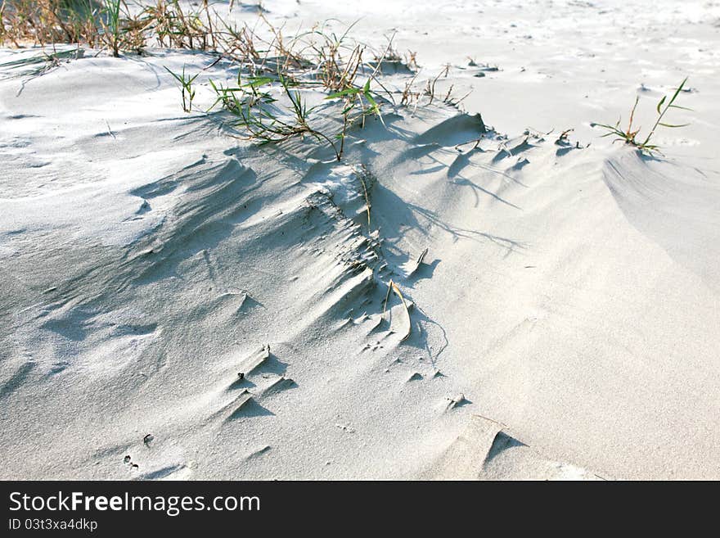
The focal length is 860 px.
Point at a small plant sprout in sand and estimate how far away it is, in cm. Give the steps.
Location: (635, 132)
Endpoints: (614, 141), (686, 81)
Apparent span = sqrt((686 - 614)^2 + (141 - 81)^2) = 94 px
True span: about 15.0 cm
Distance = focal length * true span / apparent span = 860 * 15.0 / 94 = 137.2 cm
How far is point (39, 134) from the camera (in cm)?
114.9
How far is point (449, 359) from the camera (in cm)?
97.6
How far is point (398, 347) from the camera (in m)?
0.984
